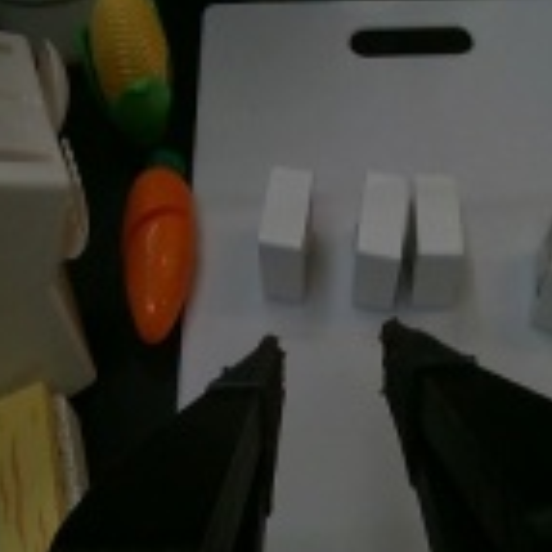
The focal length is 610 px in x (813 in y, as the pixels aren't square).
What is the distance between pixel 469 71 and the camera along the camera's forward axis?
1.380 ft

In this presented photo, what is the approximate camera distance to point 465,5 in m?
0.448

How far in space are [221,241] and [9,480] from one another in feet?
0.493

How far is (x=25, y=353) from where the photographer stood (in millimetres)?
303

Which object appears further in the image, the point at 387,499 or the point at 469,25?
the point at 469,25

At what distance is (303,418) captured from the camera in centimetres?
32.3

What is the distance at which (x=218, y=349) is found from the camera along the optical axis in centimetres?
34.2

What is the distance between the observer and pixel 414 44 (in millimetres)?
435

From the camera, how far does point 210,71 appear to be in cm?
43.2

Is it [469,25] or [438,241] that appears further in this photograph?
[469,25]

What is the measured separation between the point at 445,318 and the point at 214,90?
19.9 centimetres

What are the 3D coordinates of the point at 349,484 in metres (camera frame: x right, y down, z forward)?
(0.038, 0.079, 0.307)

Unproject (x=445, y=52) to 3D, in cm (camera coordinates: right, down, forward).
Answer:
(12.4, -12.3, 43.0)

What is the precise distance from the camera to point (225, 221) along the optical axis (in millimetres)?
378

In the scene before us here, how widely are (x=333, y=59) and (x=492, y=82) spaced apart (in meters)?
0.113

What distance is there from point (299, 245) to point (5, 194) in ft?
0.465

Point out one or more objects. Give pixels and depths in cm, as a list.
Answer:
- cutting board (538, 148): 38.8 cm
